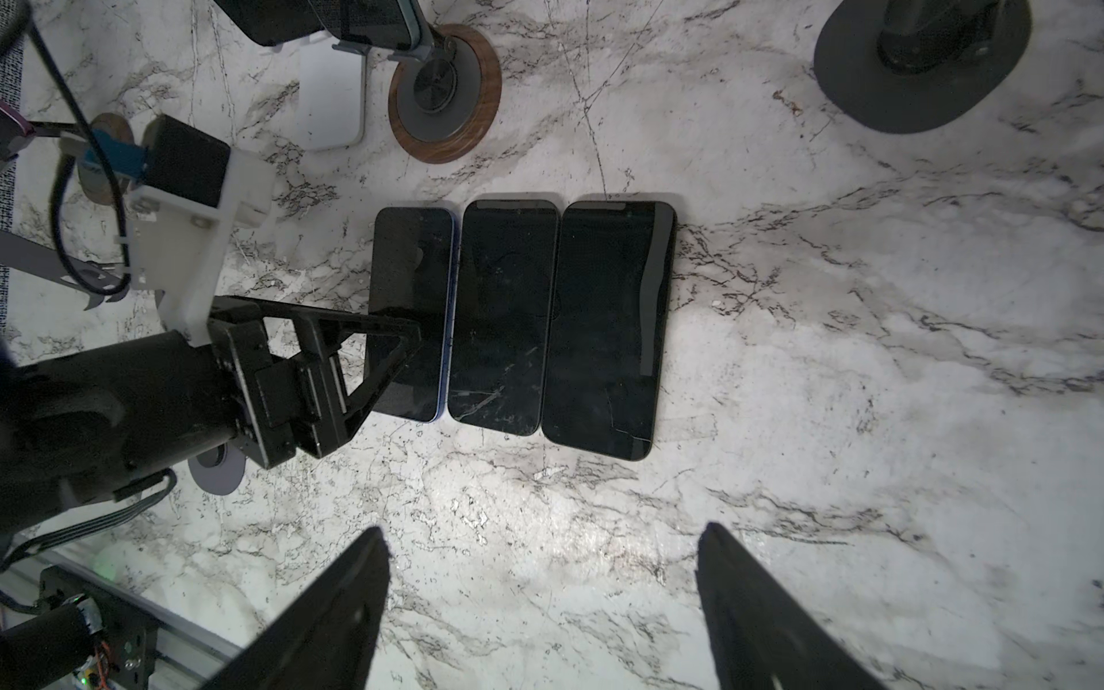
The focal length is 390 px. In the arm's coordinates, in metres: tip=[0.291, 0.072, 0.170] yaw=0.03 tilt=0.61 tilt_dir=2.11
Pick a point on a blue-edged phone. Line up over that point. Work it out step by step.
Blue-edged phone: pixel (416, 240)
Going straight down, the gripper lands at: (610, 431)
Error right in the picture ~ -0.139 m
Error up in the picture ~ 0.122 m
Picture right, in the arm's axes = (cos(yaw), sin(yaw)) = (cos(0.03), sin(0.03)) = (1.000, 0.030)
Picture up, in the arm's axes = (-sin(yaw), cos(yaw)) = (-0.030, 1.000)
Move = error right * picture right + error up * picture up = -0.139 * (1.000, 0.030) + 0.122 * (-0.030, 1.000) = (-0.143, 0.118) m
New position = tip + move = (0.291, 0.072) + (-0.143, 0.118) = (0.148, 0.190) m
Distance to move = sqrt((-0.143)**2 + 0.118**2) = 0.185 m
Lined up to begin with (within 0.02 m)? 0.185 >= 0.02, so no
